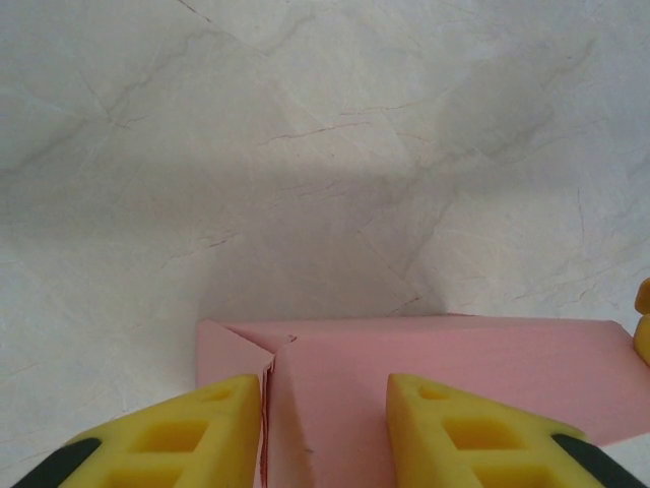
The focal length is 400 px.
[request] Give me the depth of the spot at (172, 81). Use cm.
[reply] Estimated at 18.6 cm.
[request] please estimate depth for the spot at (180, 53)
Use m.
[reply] Estimated at 0.188 m.
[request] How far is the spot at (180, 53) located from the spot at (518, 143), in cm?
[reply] Straight line: 24.1 cm.
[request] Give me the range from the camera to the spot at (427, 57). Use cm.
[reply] It's about 25.9 cm away.
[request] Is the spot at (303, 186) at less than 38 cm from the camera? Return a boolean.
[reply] True
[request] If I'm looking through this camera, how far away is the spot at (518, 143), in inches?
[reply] That's 11.7 in.
